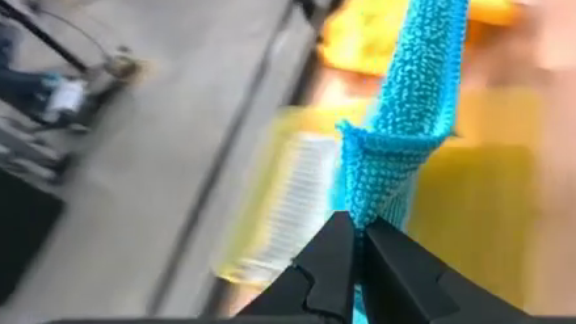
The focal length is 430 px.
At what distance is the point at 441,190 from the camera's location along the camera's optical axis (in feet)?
1.247

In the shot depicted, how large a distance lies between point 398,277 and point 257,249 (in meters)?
0.342

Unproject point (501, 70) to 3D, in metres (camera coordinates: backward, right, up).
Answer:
(-0.415, 0.218, 0.093)

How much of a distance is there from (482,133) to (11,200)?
258.9cm

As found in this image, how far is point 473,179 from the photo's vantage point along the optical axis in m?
0.370

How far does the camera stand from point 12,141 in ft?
8.948

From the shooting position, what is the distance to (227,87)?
2.430m

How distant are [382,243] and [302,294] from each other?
0.026 metres

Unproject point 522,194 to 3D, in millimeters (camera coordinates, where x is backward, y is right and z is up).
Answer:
(-338, 195, -27)

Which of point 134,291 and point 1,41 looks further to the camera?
point 1,41

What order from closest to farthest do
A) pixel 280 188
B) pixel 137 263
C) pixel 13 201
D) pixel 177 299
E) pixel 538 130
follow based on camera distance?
1. pixel 538 130
2. pixel 280 188
3. pixel 177 299
4. pixel 137 263
5. pixel 13 201

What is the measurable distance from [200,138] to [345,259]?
226.5 cm

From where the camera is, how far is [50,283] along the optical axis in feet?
7.376

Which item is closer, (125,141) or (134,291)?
(134,291)

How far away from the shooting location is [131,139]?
8.763ft

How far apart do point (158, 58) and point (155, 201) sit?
1.381 m

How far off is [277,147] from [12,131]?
3.120 m

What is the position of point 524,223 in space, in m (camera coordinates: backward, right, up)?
(-0.325, 0.188, -0.049)

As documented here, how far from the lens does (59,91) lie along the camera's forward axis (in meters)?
3.248

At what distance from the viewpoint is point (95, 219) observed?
2.379 m

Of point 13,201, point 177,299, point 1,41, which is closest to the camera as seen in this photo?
point 177,299

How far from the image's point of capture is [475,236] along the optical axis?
1.119 feet

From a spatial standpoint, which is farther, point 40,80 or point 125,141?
point 40,80
